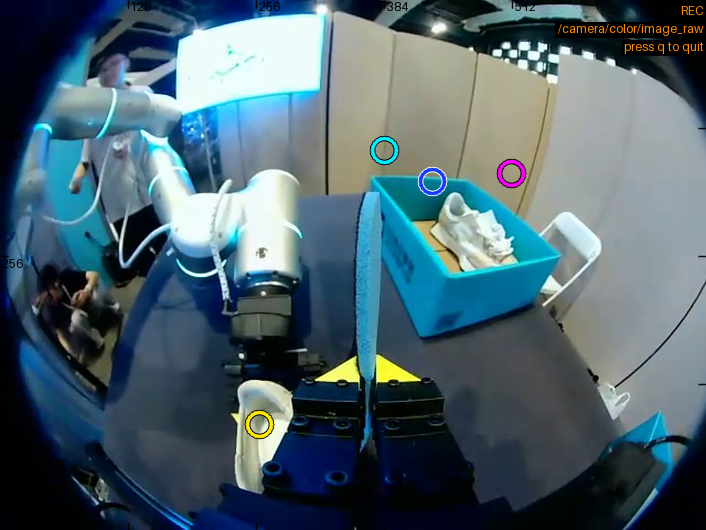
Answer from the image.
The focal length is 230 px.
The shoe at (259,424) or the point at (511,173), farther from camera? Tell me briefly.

The point at (511,173) is the farther one.

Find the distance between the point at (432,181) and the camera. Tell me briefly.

0.584 m.

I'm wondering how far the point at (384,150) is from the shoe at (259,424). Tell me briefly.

approx 2.249 m

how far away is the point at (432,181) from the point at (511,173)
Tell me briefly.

approx 2.094 m

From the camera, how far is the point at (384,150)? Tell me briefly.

Close to 2.002 m.

